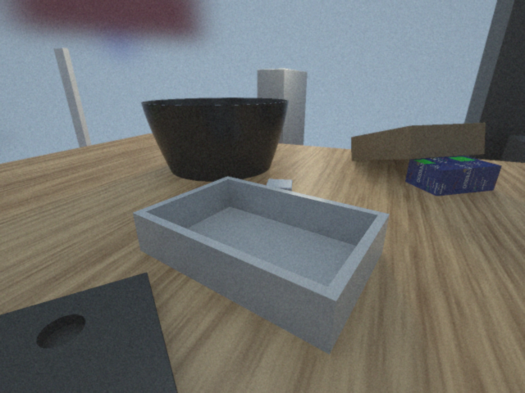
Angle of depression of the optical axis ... 22°
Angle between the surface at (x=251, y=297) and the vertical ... 0°
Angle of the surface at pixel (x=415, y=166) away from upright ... 1°
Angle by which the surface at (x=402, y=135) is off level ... 90°
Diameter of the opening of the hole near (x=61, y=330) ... 22 mm
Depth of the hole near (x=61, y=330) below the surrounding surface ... 7 mm
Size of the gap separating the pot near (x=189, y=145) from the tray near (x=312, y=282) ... 75 mm
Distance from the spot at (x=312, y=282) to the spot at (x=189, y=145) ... 283 mm
